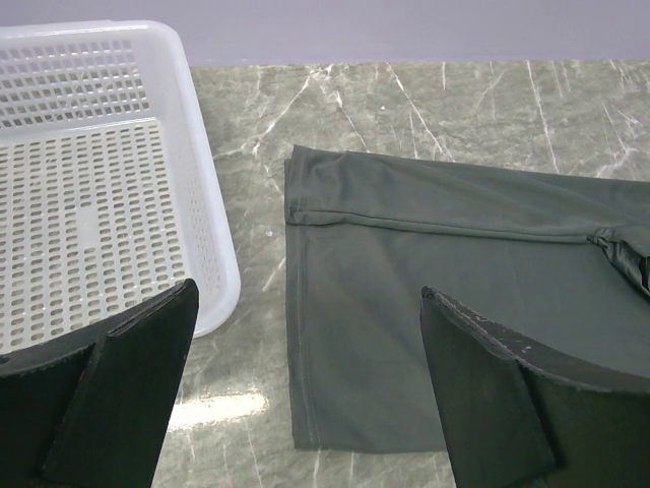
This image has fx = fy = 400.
Looking down from my wrist, is the grey fabric seen at (542, 253) off to my left?
No
What is the remaining forward travel for the fingers to reach the grey fabric seen at (542, 253)? Use a full sentence.
Moving straight along its axis, the tool tip reaches the level of the grey fabric seen at (542, 253) after 20.8 centimeters.
